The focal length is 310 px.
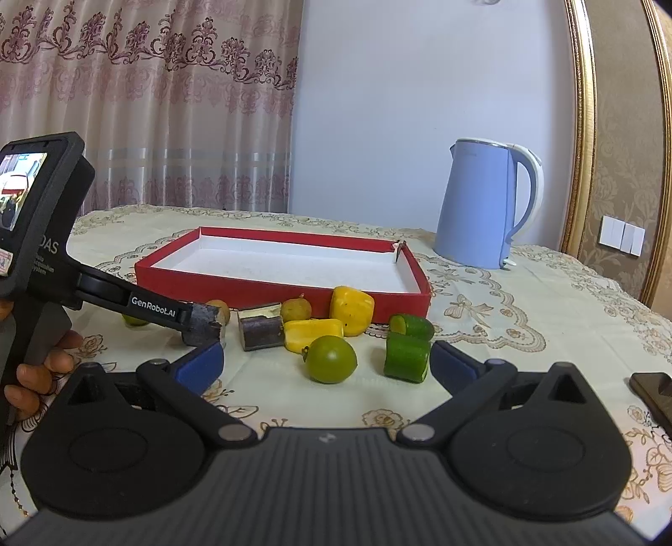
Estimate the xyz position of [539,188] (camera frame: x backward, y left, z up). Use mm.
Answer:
(-434, -364, 135)

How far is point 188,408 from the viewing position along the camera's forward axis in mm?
63

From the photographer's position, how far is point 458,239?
1.746 ft

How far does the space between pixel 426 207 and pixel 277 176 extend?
28.72 inches

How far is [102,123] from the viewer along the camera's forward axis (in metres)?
0.799

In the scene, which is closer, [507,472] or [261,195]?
[507,472]

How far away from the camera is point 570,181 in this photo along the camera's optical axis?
73.6 cm

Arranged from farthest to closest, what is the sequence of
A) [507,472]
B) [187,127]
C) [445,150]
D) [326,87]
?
[326,87] > [445,150] > [187,127] > [507,472]

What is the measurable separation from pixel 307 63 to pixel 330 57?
13.0cm

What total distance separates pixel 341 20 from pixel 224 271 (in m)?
1.431

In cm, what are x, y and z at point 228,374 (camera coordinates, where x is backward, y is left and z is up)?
(-20.8, 7.1, -7.7)

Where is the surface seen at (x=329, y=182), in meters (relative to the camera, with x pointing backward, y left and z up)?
(-1.429, -0.009, 0.393)

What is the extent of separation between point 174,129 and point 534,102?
1348 millimetres

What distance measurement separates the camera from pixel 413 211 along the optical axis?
4.151 feet

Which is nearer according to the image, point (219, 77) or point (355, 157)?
point (219, 77)

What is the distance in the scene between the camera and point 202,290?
29.8cm

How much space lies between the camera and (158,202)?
108.5 centimetres

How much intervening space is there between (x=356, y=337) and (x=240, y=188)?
4.099ft

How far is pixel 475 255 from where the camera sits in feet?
1.705

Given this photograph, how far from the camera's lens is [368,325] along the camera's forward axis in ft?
0.923

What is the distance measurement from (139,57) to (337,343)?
1.191 meters

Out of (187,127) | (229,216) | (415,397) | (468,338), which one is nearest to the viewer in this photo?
(415,397)
